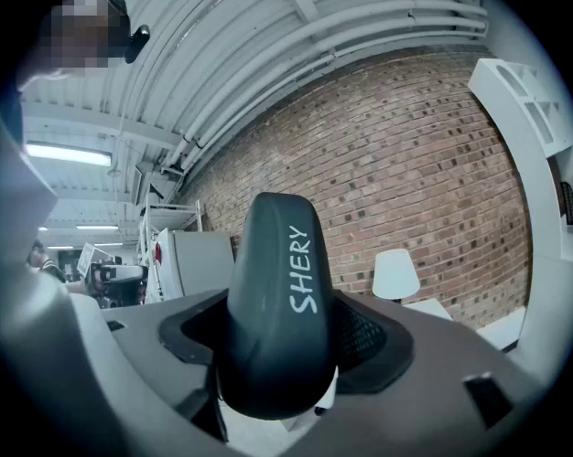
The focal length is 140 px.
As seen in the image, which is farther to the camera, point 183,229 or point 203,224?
point 183,229

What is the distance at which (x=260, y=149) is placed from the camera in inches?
45.12

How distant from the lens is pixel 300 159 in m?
0.945

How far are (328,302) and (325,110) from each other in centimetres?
124.0

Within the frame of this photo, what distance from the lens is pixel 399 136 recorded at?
60.4cm

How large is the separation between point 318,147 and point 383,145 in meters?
0.421

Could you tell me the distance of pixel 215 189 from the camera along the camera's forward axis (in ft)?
4.916

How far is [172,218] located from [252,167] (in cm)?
132.3

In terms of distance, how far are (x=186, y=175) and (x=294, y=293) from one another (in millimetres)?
2869

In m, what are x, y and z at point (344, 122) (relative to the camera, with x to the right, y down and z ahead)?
(0.406, -0.734, 0.768)

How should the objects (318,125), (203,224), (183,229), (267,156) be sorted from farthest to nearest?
(183,229) → (203,224) → (267,156) → (318,125)

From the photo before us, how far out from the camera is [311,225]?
0.314ft

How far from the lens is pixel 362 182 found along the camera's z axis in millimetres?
742

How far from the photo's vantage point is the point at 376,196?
70.6cm

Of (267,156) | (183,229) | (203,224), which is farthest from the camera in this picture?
(183,229)

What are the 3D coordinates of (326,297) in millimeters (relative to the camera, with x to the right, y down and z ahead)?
(22, 38, 70)

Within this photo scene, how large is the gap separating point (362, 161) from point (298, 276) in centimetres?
92.0

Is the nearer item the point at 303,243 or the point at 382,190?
the point at 303,243

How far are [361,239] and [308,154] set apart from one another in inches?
26.88

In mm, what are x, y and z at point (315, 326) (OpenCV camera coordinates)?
(14, 48, 59)

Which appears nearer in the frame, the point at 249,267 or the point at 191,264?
the point at 249,267

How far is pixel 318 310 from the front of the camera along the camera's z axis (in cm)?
6.3

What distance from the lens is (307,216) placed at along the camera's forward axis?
0.325 ft
